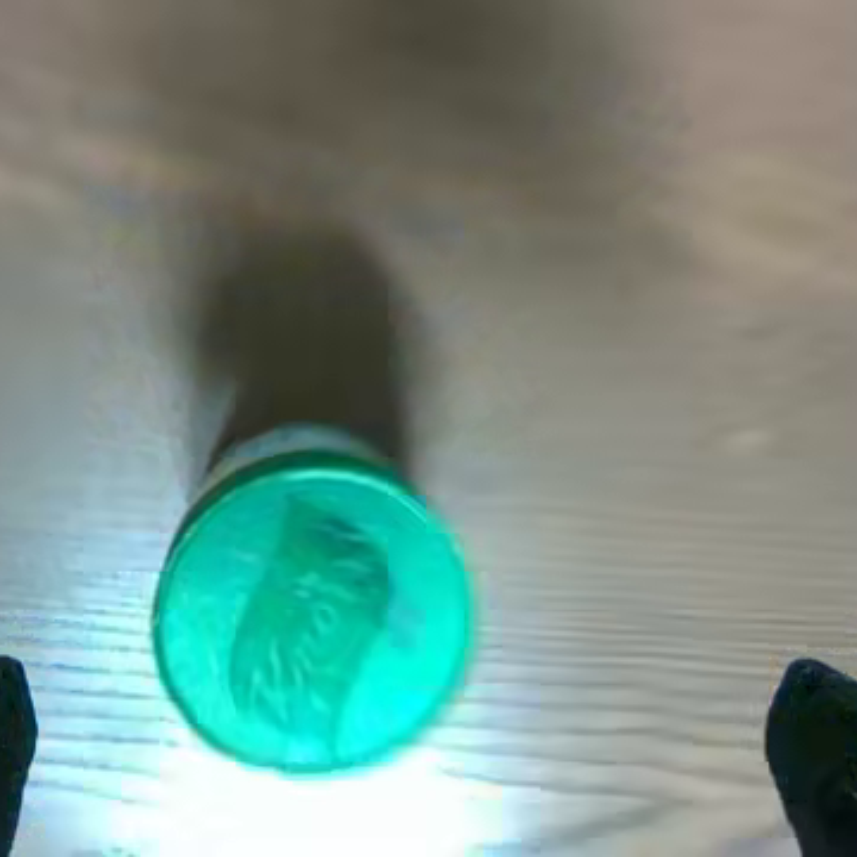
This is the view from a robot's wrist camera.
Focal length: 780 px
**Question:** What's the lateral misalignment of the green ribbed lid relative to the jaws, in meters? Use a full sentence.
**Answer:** Seen from the wrist camera, the green ribbed lid is offset from the fingertips by 0.014 m to the left.

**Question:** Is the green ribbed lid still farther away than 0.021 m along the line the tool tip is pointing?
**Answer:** Yes

